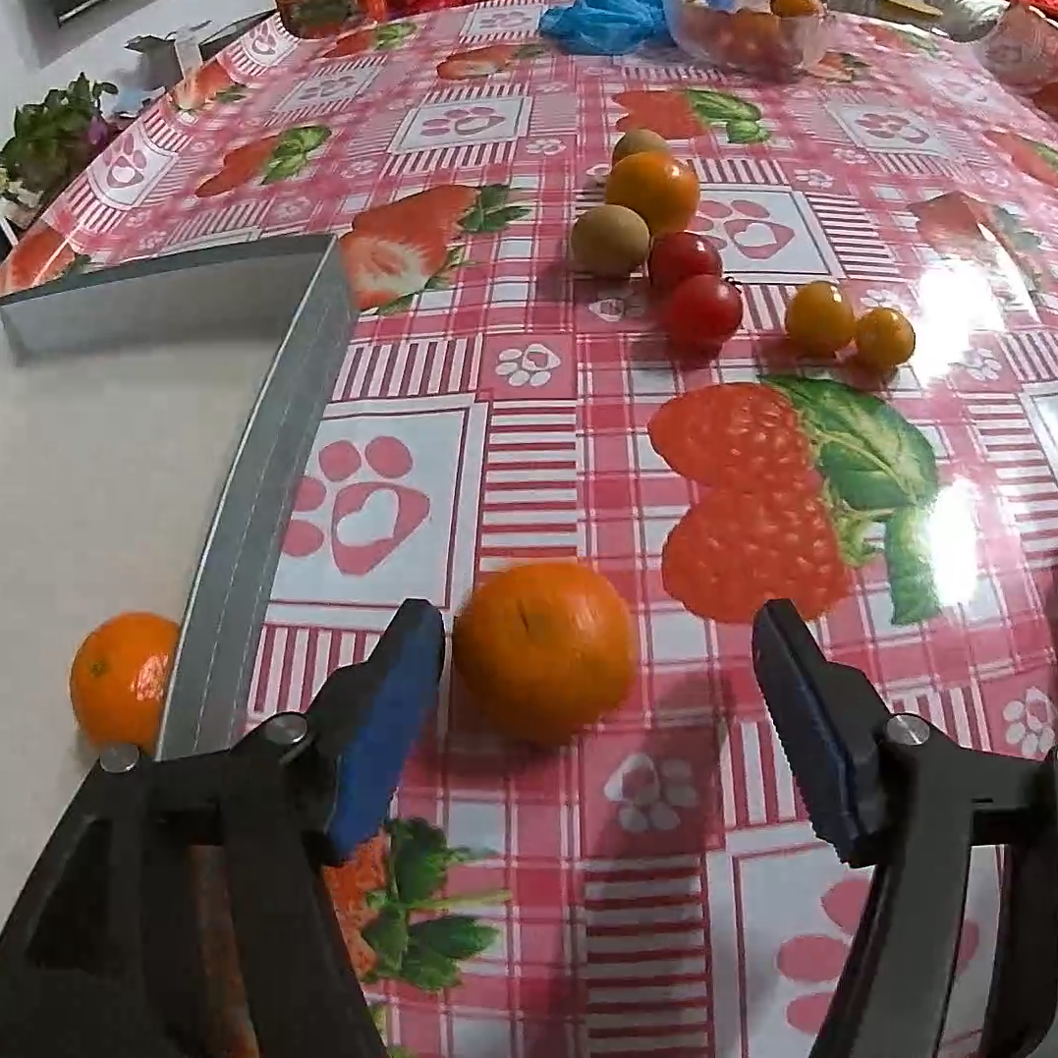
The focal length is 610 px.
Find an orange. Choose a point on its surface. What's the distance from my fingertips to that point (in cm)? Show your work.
Where the fingertips would meet: pixel (595, 610), depth ≈ 13.1 cm
Orange: pixel (544, 634), depth ≈ 10.0 cm
Forward = object depth - fingertip depth = 10.0 - 13.1 = -3.1 cm
Right of the fingertips ≈ -0.9 cm
Down from the fingertips ≈ -0.4 cm
Straight-line distance = √(forward² + right² + down²) = √((-3.1)² + (-0.9)² + (-0.4)²) = 3.3 cm
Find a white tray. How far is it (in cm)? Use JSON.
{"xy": [113, 443], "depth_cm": 17.0}
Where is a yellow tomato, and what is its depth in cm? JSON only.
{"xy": [823, 319], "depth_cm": 17.4}
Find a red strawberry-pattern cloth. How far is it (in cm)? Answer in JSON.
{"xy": [638, 887], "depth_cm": 10.3}
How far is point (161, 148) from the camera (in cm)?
31.3
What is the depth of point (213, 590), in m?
0.11
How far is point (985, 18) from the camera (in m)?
1.45
